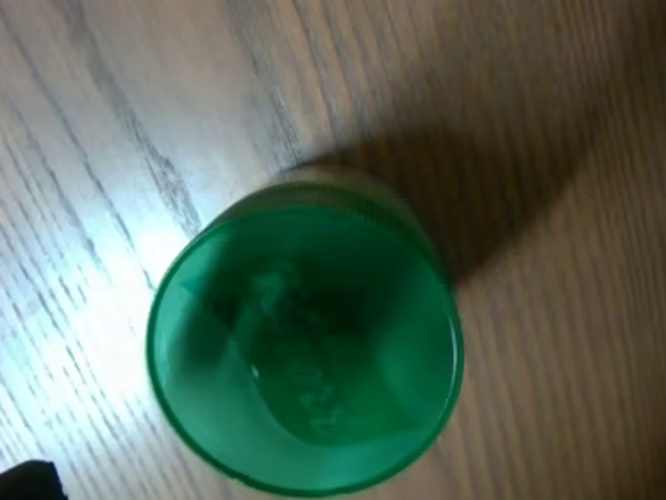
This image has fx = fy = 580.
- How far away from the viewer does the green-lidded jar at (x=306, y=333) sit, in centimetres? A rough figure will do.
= 12
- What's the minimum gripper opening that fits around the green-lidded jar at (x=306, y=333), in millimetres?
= 65
